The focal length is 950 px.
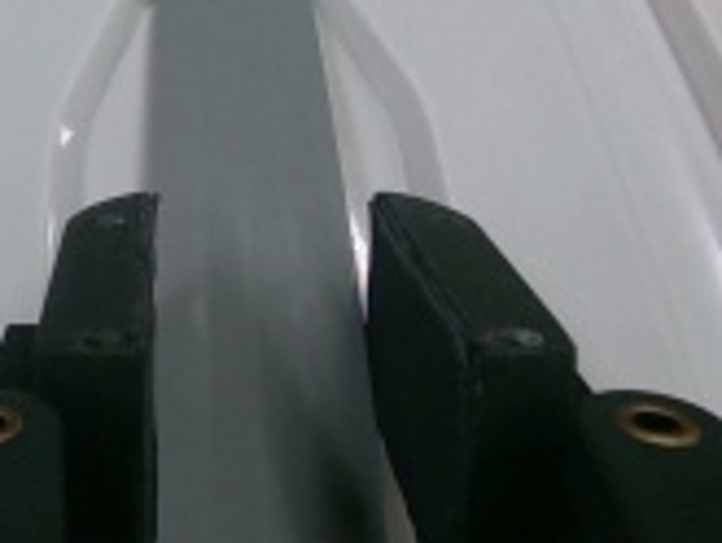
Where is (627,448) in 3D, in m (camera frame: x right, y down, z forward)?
(0.019, 0.013, 0.074)

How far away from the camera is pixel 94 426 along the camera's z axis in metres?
0.076

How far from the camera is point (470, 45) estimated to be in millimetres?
219

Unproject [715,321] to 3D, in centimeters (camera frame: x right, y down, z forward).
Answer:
(6.3, 0.9, 18.9)

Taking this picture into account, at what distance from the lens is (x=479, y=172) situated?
203 millimetres

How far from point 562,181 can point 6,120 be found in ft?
0.386

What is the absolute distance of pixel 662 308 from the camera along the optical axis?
19.1 centimetres

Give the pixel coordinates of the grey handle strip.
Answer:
[238,111]

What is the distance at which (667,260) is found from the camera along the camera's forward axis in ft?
0.642

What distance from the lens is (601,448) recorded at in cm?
7.4

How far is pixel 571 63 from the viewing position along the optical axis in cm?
22.0

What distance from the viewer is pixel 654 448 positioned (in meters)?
0.074
